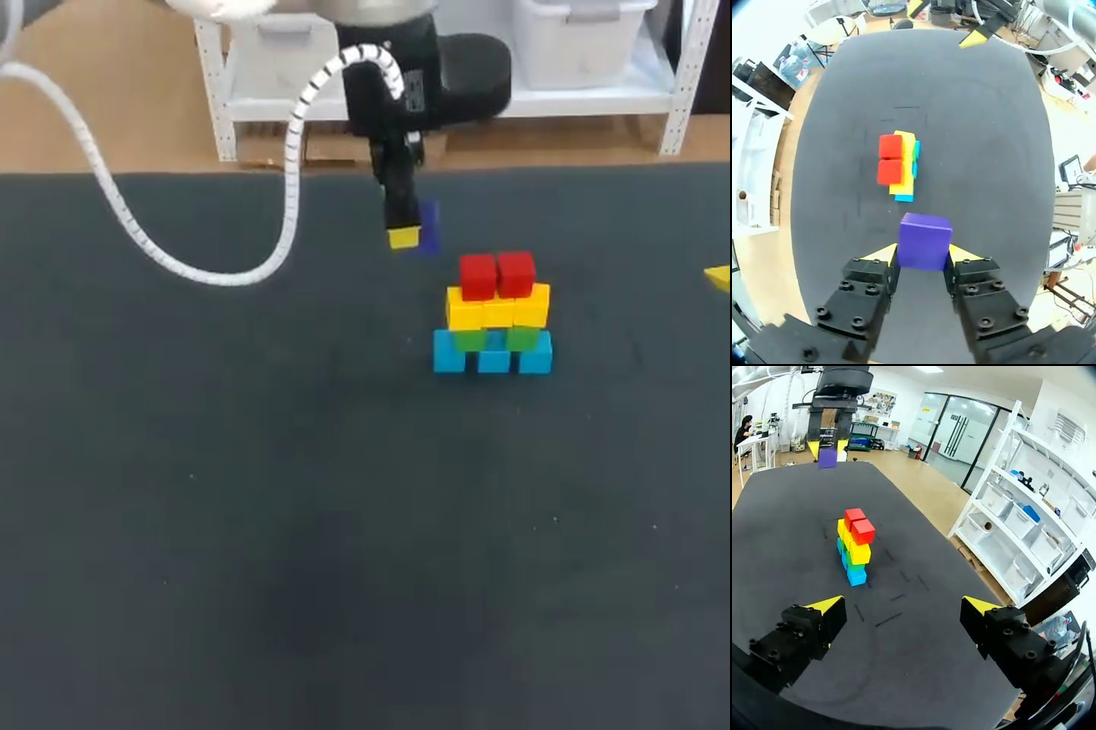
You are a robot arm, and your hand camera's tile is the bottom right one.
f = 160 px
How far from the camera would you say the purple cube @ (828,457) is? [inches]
7.8 inches
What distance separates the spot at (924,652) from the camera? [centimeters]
25.4 centimeters
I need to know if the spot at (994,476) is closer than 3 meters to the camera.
Yes
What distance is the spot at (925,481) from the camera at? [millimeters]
2849 millimeters
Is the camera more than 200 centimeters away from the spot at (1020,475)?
No
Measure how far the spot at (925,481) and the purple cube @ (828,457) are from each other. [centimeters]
289.7 centimeters
